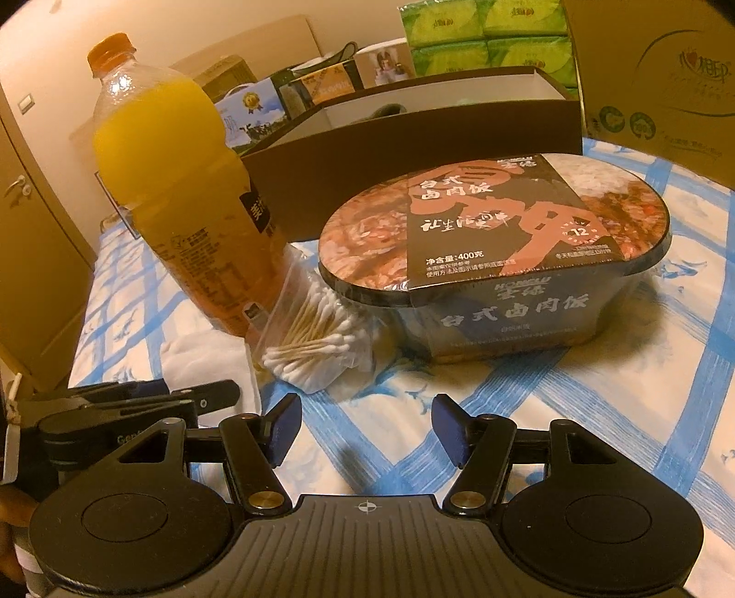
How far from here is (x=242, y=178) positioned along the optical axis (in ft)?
0.65

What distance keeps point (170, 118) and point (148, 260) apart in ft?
1.72

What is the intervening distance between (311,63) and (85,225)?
129.6cm

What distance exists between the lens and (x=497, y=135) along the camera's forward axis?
22.7 cm

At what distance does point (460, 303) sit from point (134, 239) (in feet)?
2.94

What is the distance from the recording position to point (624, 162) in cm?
30.2

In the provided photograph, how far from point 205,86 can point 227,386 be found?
145.7cm

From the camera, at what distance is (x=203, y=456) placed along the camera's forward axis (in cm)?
8.3

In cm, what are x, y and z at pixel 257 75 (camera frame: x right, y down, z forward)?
(-54.0, -120.5, 134.3)

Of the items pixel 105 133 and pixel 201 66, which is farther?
pixel 201 66

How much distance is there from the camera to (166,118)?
14.5cm

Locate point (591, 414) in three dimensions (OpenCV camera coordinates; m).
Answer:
(0.125, 0.053, 0.155)

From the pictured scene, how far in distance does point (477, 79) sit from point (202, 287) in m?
0.44

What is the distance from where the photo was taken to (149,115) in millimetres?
139

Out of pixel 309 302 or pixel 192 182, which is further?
pixel 309 302

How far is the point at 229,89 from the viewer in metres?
1.14

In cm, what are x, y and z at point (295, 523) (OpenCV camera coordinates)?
(-1.2, 3.5, 5.1)

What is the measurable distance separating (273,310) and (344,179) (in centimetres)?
15.0

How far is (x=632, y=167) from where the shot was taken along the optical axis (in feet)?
0.96

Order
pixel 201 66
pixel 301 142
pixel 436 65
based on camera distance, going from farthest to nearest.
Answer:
1. pixel 201 66
2. pixel 436 65
3. pixel 301 142

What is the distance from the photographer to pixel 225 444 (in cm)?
7.9

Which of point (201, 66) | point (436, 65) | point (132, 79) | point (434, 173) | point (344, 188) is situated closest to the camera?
point (132, 79)

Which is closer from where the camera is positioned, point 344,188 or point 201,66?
point 344,188
